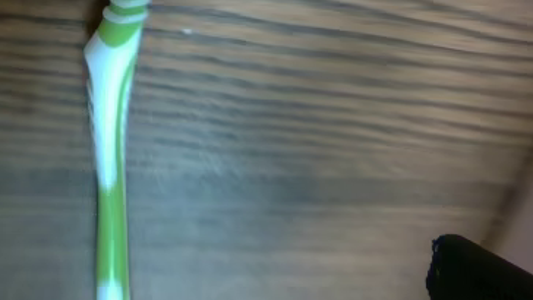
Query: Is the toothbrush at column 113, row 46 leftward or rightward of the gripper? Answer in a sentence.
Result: Measured against the claw, the toothbrush at column 113, row 46 lies left.
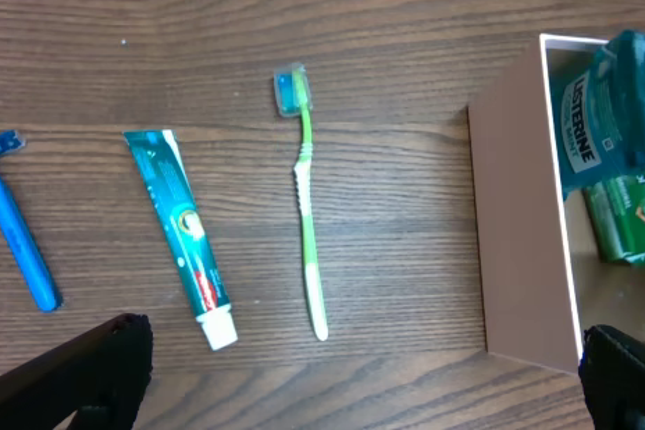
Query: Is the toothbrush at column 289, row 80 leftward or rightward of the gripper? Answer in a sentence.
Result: Measured against the claw, the toothbrush at column 289, row 80 lies left.
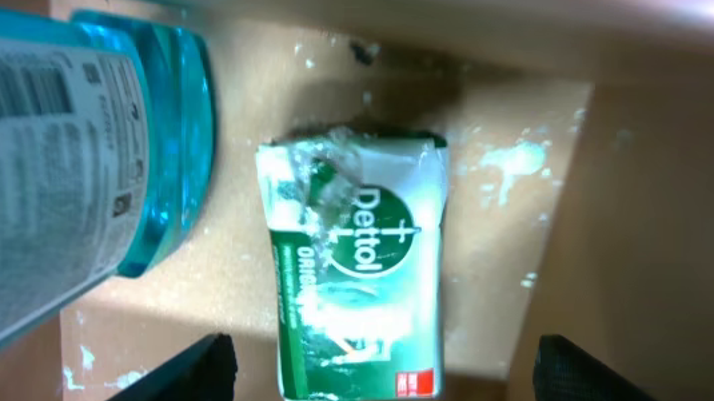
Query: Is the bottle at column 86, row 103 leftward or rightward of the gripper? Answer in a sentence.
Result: Measured against the claw, the bottle at column 86, row 103 lies left.
